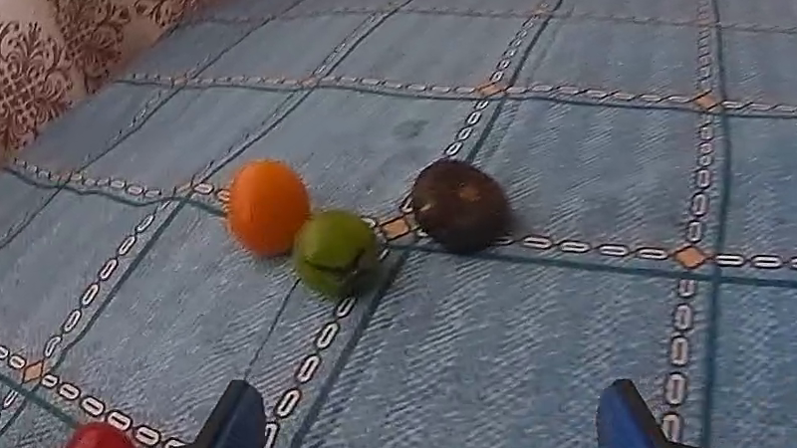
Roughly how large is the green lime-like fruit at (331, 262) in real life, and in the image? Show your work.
Real span: about 3.3 cm
Edge pixels: (317, 291), (356, 214)
Span in the image = sqrt((356 - 317)^2 + (291 - 214)^2) = 86 px
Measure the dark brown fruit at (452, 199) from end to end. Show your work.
Real span: about 4.2 cm
Edge pixels: (423, 170), (494, 241)
Span in the image = sqrt((494 - 423)^2 + (241 - 170)^2) = 100 px
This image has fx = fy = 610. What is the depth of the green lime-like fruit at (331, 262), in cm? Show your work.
Distance = focal length * real span / span in the image = 610 * 3.3 / 86 = 23.4 cm
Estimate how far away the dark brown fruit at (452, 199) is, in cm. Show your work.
Distance = focal length * real span / span in the image = 610 * 4.2 / 100 = 25.6 cm
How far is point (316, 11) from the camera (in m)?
0.514
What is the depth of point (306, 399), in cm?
20.7
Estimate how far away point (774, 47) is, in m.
0.346
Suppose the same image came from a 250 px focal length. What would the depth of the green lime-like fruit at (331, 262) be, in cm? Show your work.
Distance = focal length * real span / span in the image = 250 * 3.3 / 86 = 9.6 cm
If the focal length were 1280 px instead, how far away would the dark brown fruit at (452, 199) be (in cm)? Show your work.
Distance = focal length * real span / span in the image = 1280 * 4.2 / 100 = 53.8 cm
